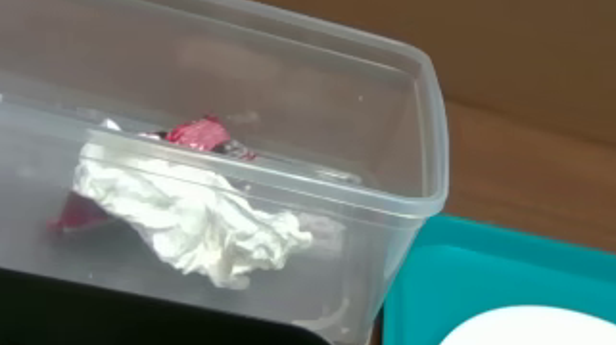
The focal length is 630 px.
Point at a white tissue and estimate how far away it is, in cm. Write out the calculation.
Position in the image: (219, 238)
Edges: (81, 160), (281, 266)
Apparent span = √((281 − 81)² + (266 − 160)²) = 226 px
Real span ≈ 9.2 cm
Depth = focal length × real span / apparent span = 630 × 9.2 / 226 = 25.6 cm
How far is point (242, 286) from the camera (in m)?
0.29
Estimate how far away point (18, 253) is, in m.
0.28
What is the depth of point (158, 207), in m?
0.26
